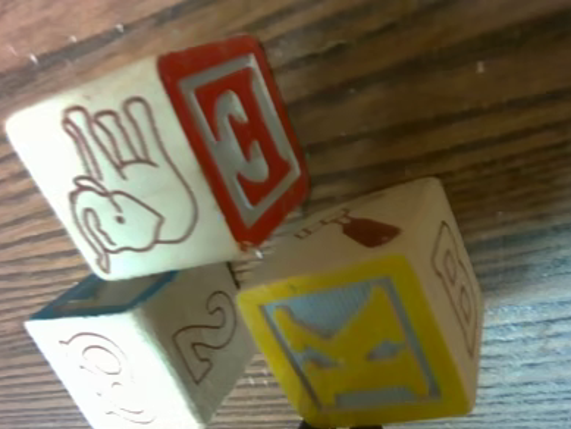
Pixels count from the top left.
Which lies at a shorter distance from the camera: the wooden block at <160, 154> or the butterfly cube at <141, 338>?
the wooden block
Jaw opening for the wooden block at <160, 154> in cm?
2.9 cm
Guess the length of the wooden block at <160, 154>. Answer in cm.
4.1 cm
